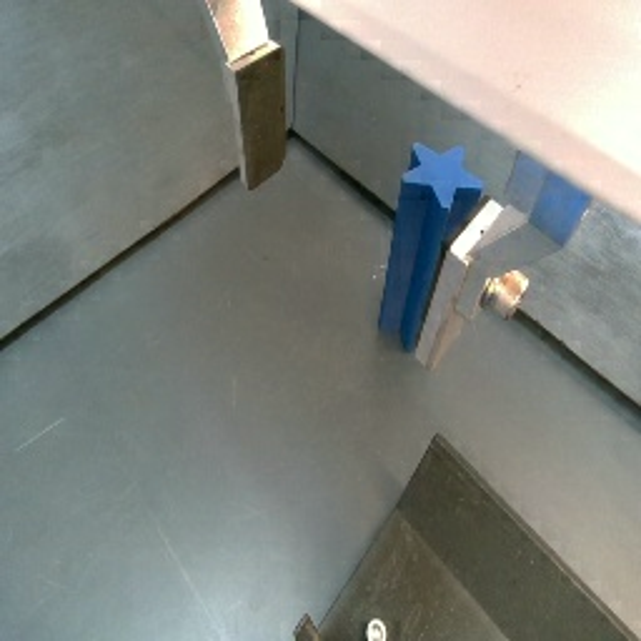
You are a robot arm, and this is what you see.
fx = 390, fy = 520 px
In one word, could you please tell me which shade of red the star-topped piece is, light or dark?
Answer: Blue
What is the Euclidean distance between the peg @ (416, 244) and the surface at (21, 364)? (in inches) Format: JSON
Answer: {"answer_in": 10.8}
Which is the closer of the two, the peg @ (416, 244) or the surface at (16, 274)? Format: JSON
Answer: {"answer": "peg @ (416, 244)"}
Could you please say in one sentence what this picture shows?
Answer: It shows a blue star-shaped block standing upright beside a gripper finger on a grey surface with grey walls around it.
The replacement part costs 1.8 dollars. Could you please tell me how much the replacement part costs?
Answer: 1.8 dollars
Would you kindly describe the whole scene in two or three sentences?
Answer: A wrist or gripper camera looks down into a grey, walled area with a smooth, lightly scratched floor. A tall blue piece with a star-shaped top stands next to one of two metallic gripper fingers. A dark angled piece sits at the bottom, and a pale surface crosses the upper right corner.
